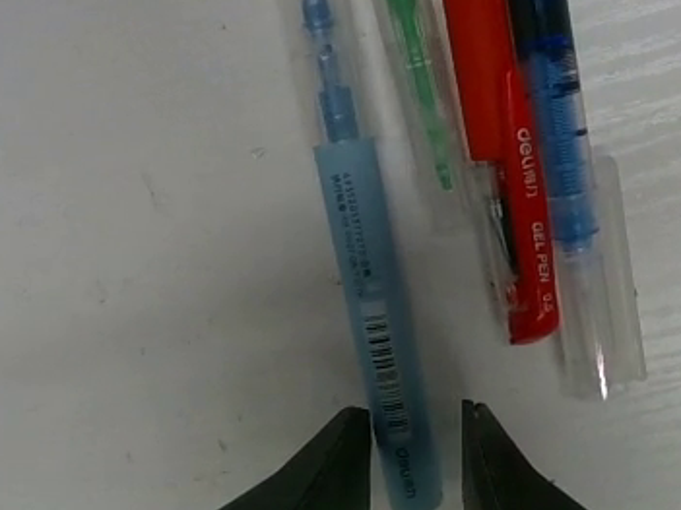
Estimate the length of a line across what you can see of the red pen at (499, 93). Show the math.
Physical size ~ 1.1 cm
Edge pixels: (460, 100), (527, 89)
Apparent size = sqrt((527 - 460)**2 + (100 - 89)**2) = 68 px
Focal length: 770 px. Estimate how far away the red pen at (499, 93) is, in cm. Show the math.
Distance = focal length * physical size / apparent size = 770 * 1.1 / 68 = 12.5 cm
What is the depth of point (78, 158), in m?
0.146
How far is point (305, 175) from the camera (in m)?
0.144
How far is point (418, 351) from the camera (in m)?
0.153
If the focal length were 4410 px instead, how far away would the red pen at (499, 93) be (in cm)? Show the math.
Distance = focal length * physical size / apparent size = 4410 * 1.1 / 68 = 71.3 cm
